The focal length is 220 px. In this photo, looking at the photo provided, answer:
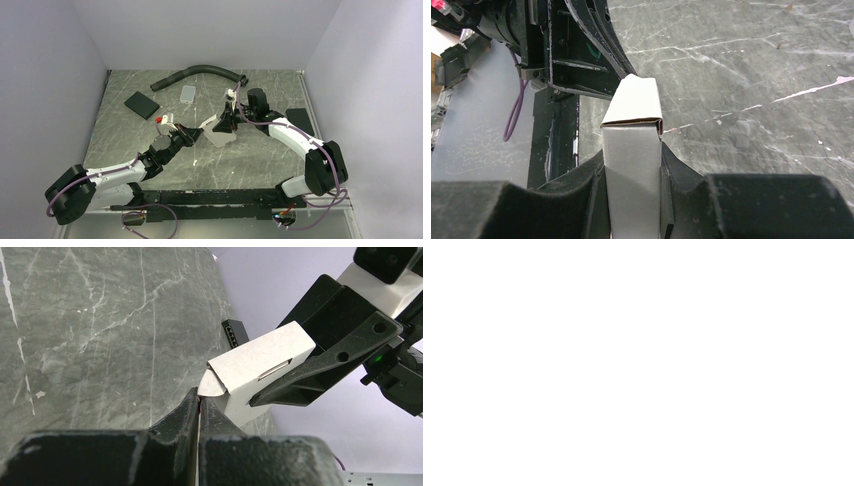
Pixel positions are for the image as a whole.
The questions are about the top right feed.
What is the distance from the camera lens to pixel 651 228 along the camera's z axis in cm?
10.5

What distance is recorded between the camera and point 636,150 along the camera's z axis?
92 millimetres

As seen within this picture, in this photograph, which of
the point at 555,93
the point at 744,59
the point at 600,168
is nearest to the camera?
the point at 600,168

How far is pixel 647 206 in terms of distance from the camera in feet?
0.332

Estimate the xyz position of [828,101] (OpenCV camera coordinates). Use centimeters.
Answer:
(23.4, -2.1, 27.5)

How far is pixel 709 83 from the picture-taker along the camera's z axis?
351mm

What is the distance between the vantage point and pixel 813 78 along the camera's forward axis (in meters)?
0.293

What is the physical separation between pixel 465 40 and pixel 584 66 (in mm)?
921

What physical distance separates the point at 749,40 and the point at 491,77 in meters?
0.691

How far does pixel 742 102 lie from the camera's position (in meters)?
0.318

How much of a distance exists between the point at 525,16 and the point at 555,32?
2.4 cm

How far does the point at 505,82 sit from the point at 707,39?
0.544 metres

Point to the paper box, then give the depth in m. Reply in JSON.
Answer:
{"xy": [630, 104], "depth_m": 0.104}

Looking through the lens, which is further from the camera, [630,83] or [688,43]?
[688,43]

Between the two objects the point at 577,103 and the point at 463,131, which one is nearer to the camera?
the point at 577,103

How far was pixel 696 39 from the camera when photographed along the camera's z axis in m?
0.395

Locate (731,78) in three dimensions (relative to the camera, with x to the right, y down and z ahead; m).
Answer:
(0.133, -0.063, 0.340)

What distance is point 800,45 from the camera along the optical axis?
12.45 inches
